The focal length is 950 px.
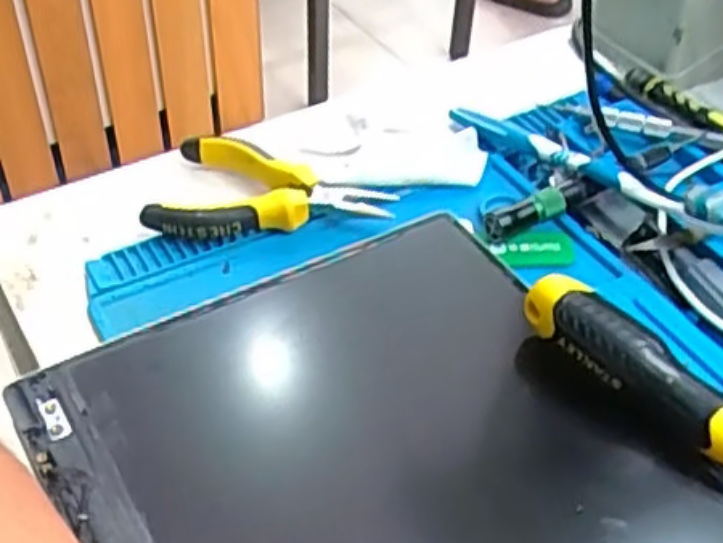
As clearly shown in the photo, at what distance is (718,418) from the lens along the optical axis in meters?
0.358

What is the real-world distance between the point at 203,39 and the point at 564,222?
1199 mm

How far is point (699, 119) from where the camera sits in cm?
52.8

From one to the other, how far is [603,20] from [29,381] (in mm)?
390

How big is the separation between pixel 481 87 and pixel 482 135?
7.8 centimetres

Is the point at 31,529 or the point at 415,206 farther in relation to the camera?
the point at 415,206

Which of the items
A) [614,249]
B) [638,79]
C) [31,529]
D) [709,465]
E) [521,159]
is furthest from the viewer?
[638,79]

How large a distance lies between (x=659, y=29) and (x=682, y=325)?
205 millimetres

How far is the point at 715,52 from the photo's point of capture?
22.24 inches

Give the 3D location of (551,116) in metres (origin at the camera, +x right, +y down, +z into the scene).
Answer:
(0.102, -0.083, 0.529)

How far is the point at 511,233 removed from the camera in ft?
1.523

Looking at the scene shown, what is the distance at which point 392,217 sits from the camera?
47.5 cm

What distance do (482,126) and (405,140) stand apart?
0.164ft

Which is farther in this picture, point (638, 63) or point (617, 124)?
point (638, 63)

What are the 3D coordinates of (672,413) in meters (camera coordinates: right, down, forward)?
(0.118, 0.055, 0.371)

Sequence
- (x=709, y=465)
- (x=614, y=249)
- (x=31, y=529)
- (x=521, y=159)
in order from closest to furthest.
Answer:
(x=31, y=529) → (x=709, y=465) → (x=614, y=249) → (x=521, y=159)

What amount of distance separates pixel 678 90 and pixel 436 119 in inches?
5.45

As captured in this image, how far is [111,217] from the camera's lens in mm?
484

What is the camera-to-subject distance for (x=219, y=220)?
1.502ft

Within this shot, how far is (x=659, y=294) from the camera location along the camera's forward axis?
0.443m

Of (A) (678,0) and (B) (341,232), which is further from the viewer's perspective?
(A) (678,0)

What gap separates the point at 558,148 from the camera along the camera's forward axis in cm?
50.0

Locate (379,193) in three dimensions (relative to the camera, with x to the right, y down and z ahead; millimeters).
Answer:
(9, -40, 491)
